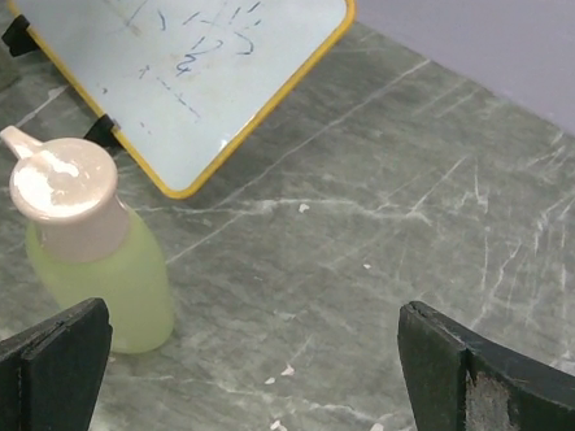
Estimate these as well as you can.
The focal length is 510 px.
The camera depth at pixel column 22, row 81 is 49.2 centimeters.
The straight-line distance between pixel column 425, row 70 and pixel column 91, row 191 is 44.5 centimeters.
Checking pixel column 519, row 94 against pixel column 242, row 165, the farther from the camera turns out to be pixel column 519, row 94.
Seen from the camera, pixel column 91, row 191 lies at a depth of 23.1 centimeters.
Pixel column 357, row 392 and pixel column 22, row 81 are 42.1 centimeters apart.
Along the camera's viewing axis, pixel column 425, row 70 is 57.6 centimeters out.
Pixel column 410, row 166 appears at a camera distance of 50.2 centimeters.
